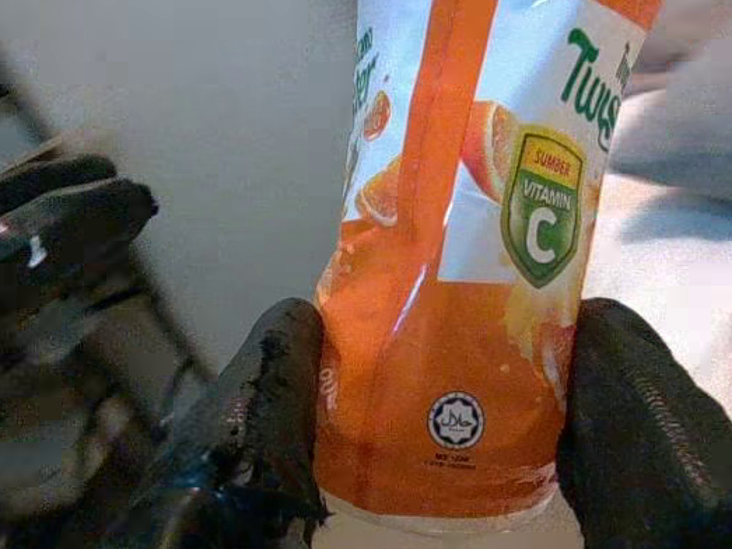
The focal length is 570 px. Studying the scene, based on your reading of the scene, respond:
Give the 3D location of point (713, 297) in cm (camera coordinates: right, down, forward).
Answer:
(24.8, 1.6, 39.1)

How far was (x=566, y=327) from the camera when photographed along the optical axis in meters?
0.081

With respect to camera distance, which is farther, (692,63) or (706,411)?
(692,63)

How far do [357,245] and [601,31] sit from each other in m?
0.046

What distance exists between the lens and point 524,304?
0.078 metres

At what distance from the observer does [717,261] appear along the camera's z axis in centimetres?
41.4

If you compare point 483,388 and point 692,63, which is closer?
point 483,388

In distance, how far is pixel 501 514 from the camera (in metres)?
0.082

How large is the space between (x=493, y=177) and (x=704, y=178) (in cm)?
41.6

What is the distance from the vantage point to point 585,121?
0.259 feet

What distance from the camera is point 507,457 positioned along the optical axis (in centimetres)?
8.1

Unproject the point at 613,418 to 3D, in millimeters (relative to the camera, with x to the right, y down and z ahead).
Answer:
(32, 18, 71)

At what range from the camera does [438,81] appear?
0.249 ft

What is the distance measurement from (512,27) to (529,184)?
21 millimetres

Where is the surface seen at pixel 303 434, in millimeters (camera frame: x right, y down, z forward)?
(-8, 20, 73)

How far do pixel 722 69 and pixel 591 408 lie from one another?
432mm

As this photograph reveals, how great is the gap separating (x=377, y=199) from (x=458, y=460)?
0.128 ft

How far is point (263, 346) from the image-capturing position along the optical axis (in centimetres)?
8.0

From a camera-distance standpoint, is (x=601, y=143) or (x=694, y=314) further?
(x=694, y=314)

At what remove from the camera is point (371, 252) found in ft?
0.268

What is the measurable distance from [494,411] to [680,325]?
0.374 meters
